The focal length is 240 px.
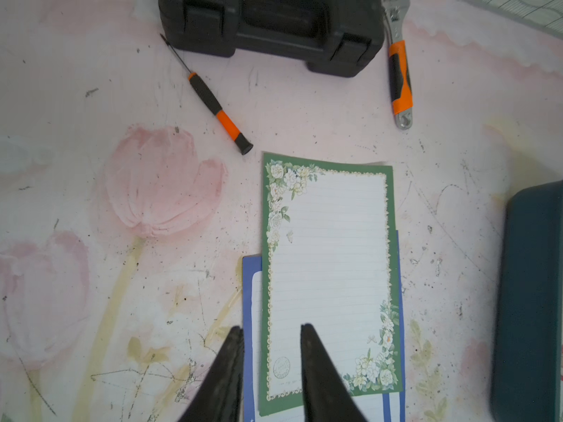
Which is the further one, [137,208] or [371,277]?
[371,277]

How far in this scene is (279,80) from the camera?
0.921ft

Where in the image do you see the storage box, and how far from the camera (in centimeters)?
(531, 292), 31.7 centimeters

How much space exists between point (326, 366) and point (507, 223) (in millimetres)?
443

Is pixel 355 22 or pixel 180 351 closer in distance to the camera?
pixel 180 351

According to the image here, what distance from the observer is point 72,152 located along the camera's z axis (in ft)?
0.684

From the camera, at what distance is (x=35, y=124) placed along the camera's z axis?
20.1 centimetres

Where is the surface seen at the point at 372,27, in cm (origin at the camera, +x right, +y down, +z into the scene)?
(9.6, -18.2, 25.0)

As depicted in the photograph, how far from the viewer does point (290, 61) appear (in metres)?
0.288

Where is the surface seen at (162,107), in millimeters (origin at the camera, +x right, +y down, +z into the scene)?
(-123, -100, 236)

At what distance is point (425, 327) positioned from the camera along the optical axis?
1.021 ft

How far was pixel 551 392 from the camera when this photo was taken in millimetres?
274

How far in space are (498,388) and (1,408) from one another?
0.523m

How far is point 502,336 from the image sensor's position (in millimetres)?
334

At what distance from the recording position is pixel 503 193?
383mm

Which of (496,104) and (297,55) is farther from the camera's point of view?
(496,104)

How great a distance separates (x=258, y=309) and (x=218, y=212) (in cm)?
10.3

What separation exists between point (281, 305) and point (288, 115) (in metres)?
0.202
